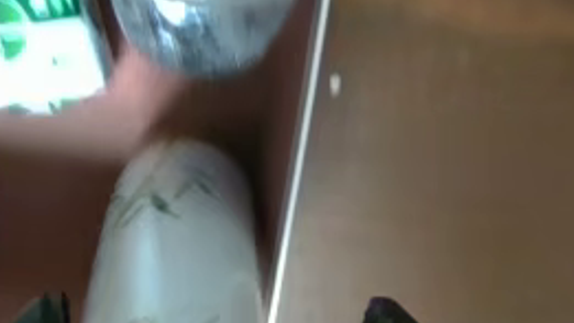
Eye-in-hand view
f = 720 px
Q1. Using depth, how far is the surface at x=9, y=126 from the surface at x=478, y=113?
A1. 176 mm.

Q2. What's the z-distance of the surface at x=379, y=260 from the camera?
A2. 293 mm.

Q3. Find the difference in distance from the camera, the surface at x=515, y=227 versus the surface at x=16, y=49.
A3. 72 mm.

